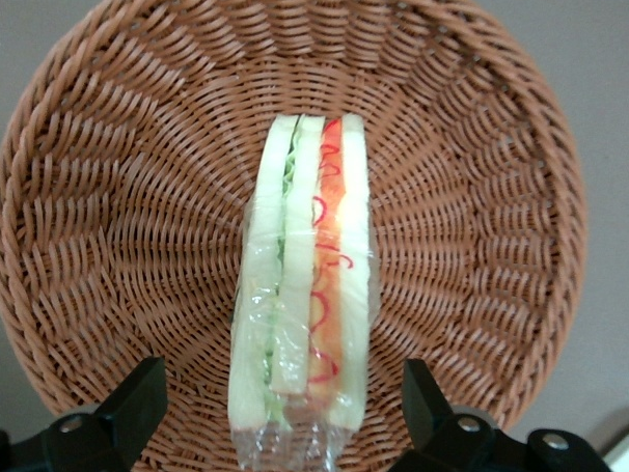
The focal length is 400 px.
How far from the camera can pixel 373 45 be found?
21.2cm

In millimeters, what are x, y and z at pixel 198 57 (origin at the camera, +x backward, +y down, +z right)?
(-217, -97, -63)

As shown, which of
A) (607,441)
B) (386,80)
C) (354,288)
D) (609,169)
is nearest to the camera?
(354,288)

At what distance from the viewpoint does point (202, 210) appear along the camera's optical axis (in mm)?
238

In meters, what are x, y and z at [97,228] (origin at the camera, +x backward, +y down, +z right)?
(-0.235, -0.004, -0.127)

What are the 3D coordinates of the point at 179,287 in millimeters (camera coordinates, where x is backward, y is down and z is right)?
(-243, 31, -82)

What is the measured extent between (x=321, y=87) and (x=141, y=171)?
115 mm

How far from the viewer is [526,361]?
0.689ft

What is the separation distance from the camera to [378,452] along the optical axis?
0.773 ft

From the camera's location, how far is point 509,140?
0.682 ft

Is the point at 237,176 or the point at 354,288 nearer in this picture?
the point at 354,288

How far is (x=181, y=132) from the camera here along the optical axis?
23.3cm

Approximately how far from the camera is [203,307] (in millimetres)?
246

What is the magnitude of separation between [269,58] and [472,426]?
206 millimetres

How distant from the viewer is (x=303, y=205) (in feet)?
0.57

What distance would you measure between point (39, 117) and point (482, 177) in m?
0.23

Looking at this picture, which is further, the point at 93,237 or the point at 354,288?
the point at 93,237

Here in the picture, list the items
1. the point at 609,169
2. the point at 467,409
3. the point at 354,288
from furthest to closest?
1. the point at 609,169
2. the point at 467,409
3. the point at 354,288

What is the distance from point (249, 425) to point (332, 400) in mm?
29

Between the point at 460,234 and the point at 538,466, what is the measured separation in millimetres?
166

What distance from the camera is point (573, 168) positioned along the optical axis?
0.19m

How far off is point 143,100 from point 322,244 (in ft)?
0.44

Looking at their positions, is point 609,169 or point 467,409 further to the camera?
point 609,169
